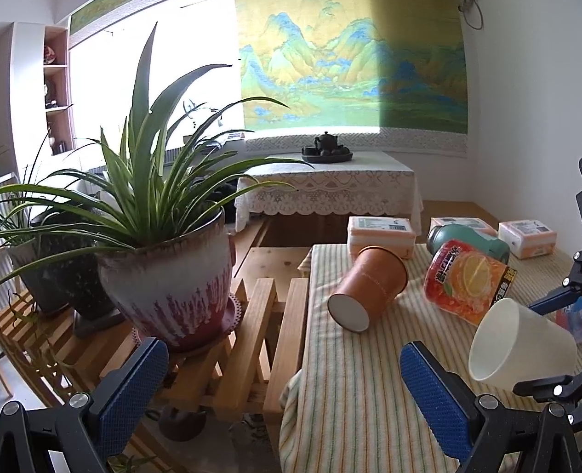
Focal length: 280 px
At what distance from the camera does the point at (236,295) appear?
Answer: 42.5 centimetres
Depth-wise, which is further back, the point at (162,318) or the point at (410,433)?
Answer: the point at (162,318)
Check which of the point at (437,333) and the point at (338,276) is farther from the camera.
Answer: the point at (338,276)
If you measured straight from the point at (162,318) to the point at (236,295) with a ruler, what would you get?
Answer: 17.9 centimetres
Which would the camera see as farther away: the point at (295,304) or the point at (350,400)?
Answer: the point at (295,304)
